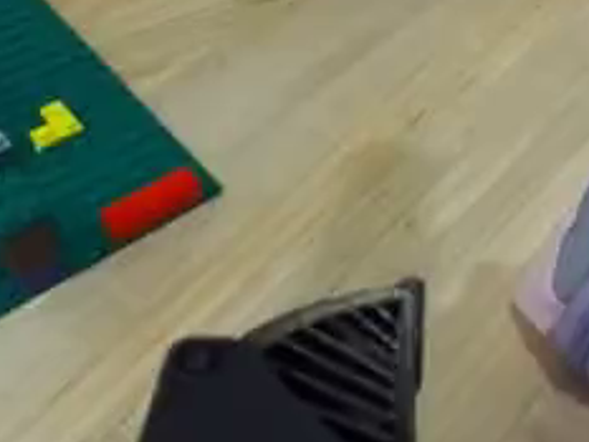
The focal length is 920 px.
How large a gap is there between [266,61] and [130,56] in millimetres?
52

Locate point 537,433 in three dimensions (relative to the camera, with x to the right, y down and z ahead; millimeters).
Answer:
(71, 63, 264)

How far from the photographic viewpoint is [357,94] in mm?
353

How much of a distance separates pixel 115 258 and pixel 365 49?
133 millimetres

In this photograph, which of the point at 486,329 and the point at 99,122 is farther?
the point at 99,122

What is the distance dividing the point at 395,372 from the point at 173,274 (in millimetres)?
149

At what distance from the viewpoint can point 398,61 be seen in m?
0.363

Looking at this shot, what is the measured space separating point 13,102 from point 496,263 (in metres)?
0.180

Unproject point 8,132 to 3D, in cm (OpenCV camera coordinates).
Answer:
(-9.7, -3.1, 33.6)

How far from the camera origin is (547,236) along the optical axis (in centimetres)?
30.8

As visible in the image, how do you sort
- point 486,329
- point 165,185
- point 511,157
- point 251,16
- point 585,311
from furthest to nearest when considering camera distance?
point 251,16 > point 511,157 > point 165,185 > point 486,329 > point 585,311

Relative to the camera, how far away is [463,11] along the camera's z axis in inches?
15.07

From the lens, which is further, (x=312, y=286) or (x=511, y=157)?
(x=511, y=157)

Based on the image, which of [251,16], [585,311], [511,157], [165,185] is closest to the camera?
[585,311]

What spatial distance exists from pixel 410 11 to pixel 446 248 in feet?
0.406

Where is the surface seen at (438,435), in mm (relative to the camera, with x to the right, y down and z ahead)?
(42, 63, 265)

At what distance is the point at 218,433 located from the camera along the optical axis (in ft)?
0.472

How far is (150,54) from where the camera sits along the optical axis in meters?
0.368

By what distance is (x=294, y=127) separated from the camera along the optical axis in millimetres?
343

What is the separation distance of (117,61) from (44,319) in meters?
0.115

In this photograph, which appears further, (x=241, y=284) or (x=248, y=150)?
(x=248, y=150)

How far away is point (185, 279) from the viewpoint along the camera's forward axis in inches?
11.88

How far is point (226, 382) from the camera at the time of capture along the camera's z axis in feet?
0.503
